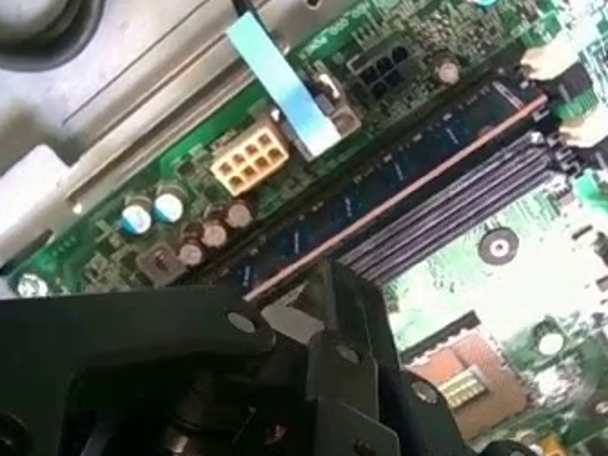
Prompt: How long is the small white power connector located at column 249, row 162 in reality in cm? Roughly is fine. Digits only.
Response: 2

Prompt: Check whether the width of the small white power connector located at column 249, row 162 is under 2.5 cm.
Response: yes

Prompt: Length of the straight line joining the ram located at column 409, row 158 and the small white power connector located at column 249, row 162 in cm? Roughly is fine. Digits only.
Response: 4

